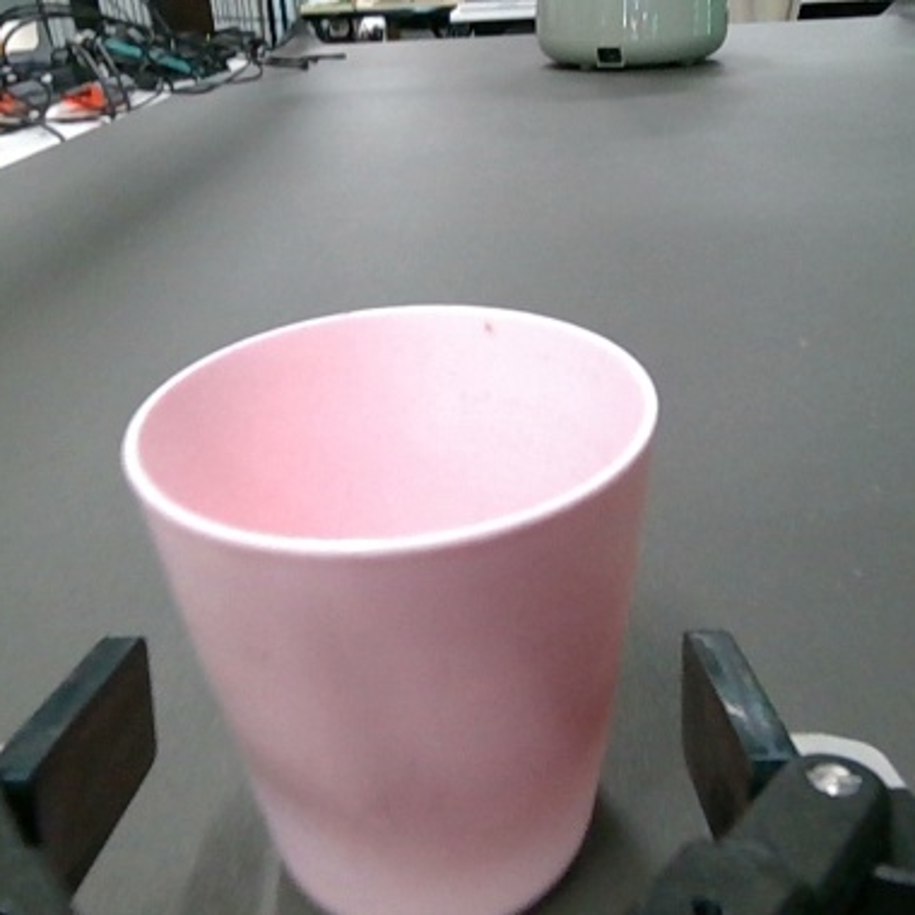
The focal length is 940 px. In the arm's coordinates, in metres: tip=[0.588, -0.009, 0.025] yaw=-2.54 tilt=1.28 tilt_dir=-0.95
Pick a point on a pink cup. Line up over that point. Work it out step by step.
Pink cup: at (391, 499)
Where the gripper would land: (433, 778)
Gap right in the picture ≈ -0.004 m
Gap up in the picture ≈ 0.020 m
Picture right, in the arm's axes = (cos(yaw), sin(yaw)) = (cos(-2.54), sin(-2.54)) = (-0.824, -0.566)
Picture up, in the arm's axes = (-sin(yaw), cos(yaw)) = (0.566, -0.824)
Move = gap right · picture right + gap up · picture up = -0.004 · (-0.824, -0.566) + 0.020 · (0.566, -0.824) = (0.015, -0.014) m
Goal = tip + move = (0.588, -0.009) + (0.015, -0.014) = (0.603, -0.023) m
Length of the move = √(0.015² + (-0.014)²) = 0.021 m
Lined up already (within 0.02 m)? 0.021 ≥ 0.02, so no
